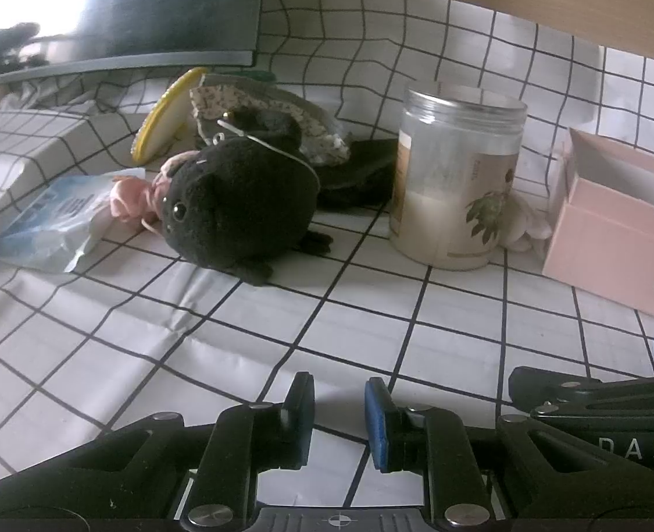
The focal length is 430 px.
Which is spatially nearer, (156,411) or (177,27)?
(156,411)

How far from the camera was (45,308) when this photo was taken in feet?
0.668

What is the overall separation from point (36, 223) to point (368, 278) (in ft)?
0.763

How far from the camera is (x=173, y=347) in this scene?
18.6 centimetres

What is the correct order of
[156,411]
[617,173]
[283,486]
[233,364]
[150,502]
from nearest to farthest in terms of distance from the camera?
[150,502] < [283,486] < [156,411] < [233,364] < [617,173]

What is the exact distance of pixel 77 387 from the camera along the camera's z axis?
0.162 m

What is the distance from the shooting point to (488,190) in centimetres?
22.7

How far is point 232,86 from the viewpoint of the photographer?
32.7cm

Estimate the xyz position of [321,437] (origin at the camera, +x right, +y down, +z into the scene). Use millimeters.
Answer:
(-2, 63, 152)

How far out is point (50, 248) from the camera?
0.772 ft

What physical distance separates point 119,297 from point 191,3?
31.9 cm

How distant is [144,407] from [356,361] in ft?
0.304

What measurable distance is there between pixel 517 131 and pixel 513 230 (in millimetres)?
69

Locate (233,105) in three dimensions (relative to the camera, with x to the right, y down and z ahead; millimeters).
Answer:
(-76, -130, 332)

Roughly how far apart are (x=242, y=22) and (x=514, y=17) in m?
0.262

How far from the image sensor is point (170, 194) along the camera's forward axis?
217 mm

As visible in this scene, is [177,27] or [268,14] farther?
[268,14]

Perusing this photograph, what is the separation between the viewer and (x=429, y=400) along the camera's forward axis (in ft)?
0.555

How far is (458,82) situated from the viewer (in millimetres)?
422

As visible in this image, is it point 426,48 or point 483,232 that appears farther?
point 426,48

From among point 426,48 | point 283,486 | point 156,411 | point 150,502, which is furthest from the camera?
point 426,48

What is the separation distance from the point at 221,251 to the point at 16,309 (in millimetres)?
129

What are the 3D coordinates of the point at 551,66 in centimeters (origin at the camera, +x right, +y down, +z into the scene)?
(22.8, -20.7, 37.0)
